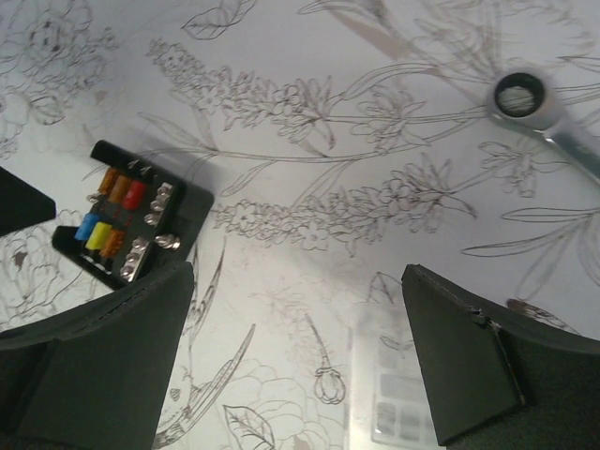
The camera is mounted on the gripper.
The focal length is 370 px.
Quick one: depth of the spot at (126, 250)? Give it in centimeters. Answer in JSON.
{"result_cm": 24.8}
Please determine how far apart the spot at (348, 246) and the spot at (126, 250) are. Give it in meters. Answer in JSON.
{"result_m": 0.149}
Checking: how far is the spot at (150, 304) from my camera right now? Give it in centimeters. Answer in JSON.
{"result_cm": 10.8}
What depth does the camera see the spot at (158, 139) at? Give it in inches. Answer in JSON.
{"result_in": 11.1}
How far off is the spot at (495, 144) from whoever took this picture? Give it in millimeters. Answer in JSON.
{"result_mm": 212}
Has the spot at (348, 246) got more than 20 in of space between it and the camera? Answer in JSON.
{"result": false}
